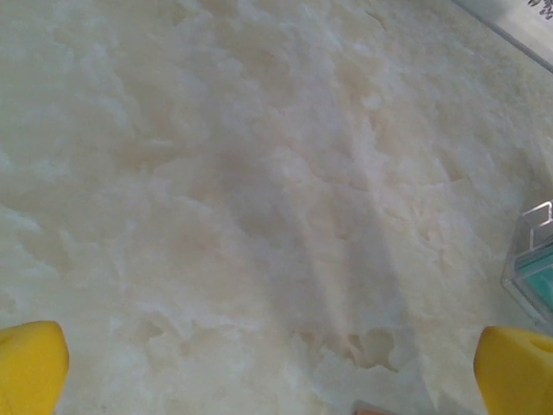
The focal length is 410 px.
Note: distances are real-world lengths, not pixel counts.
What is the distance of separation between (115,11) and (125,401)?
0.23 metres

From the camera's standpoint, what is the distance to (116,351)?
0.20m

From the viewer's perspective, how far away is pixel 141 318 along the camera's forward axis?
0.695 feet

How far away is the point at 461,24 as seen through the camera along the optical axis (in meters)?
0.49

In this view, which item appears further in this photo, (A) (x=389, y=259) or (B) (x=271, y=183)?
(A) (x=389, y=259)

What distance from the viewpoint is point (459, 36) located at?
47.8 centimetres

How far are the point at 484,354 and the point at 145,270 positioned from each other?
0.17m

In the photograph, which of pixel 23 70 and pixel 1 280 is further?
pixel 23 70

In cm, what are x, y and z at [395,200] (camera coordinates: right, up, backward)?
(9.6, 0.6, -33.5)

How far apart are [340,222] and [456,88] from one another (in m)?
0.24

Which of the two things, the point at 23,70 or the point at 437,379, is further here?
the point at 437,379

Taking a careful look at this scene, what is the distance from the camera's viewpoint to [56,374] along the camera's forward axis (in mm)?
90

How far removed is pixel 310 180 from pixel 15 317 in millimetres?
194

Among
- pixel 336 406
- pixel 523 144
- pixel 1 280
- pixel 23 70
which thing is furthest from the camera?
pixel 523 144

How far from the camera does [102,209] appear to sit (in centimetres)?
21.8

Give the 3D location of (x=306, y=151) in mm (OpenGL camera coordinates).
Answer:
(22, 41, -303)

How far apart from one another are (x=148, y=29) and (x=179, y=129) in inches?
2.90

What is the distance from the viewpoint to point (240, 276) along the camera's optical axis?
0.25 m

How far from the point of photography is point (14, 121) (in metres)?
0.21

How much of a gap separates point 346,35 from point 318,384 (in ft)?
0.96

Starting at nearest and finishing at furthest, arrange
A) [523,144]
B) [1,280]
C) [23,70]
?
[1,280] → [23,70] → [523,144]

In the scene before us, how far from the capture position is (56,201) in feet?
0.68

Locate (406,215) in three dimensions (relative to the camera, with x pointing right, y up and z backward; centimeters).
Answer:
(10.6, -0.6, -33.6)
